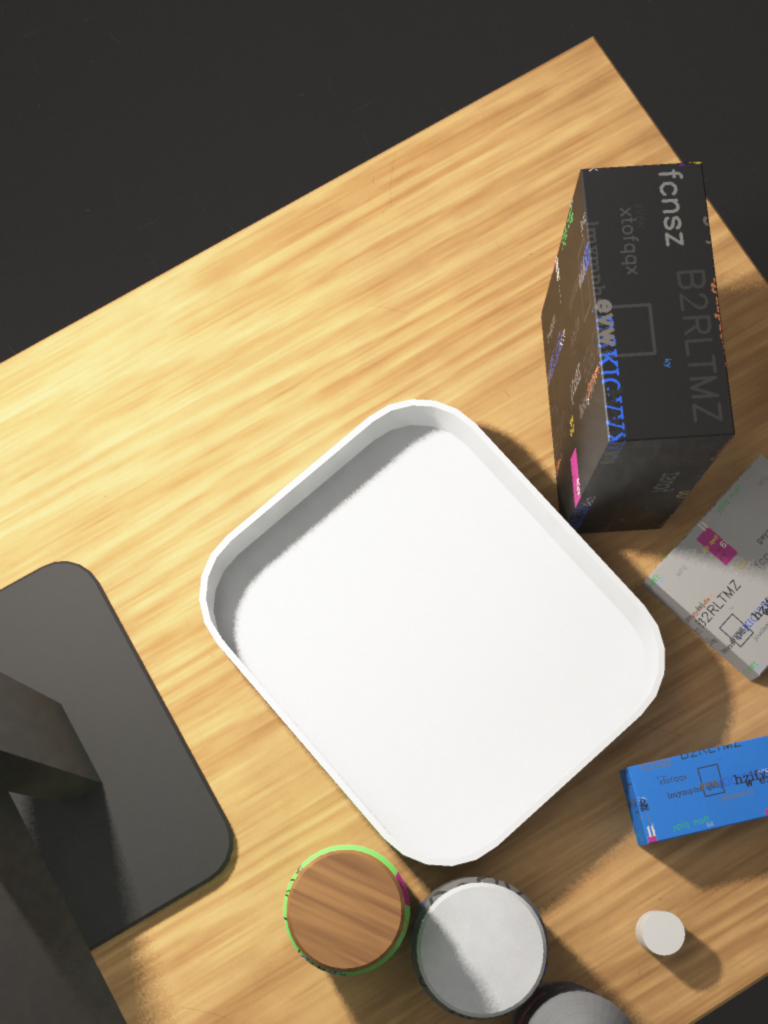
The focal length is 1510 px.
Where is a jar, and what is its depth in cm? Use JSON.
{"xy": [346, 910], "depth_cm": 75.7}
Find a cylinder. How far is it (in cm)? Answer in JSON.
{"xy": [660, 932], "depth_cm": 87.5}
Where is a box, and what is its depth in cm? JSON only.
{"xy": [634, 348], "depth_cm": 76.1}
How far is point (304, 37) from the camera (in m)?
2.066
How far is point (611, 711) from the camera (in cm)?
92.7
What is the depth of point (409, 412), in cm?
94.2
